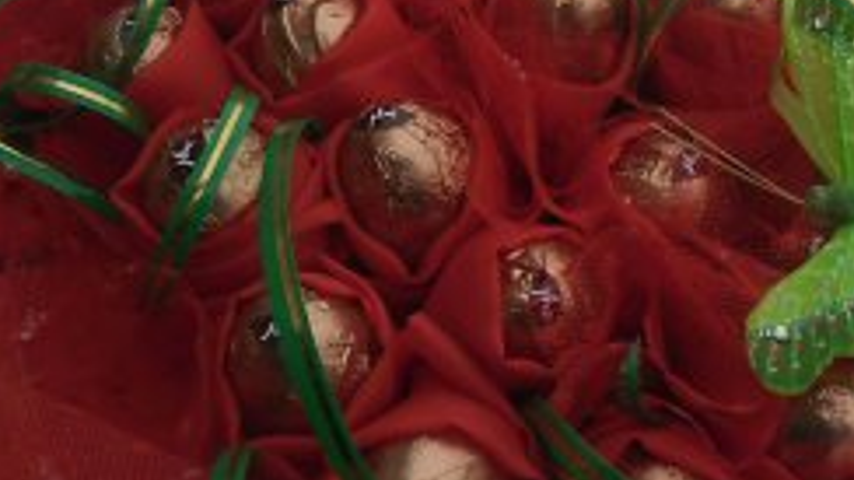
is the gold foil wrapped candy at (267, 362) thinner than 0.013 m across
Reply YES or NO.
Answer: NO
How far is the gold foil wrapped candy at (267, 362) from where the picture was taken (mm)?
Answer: 362 mm
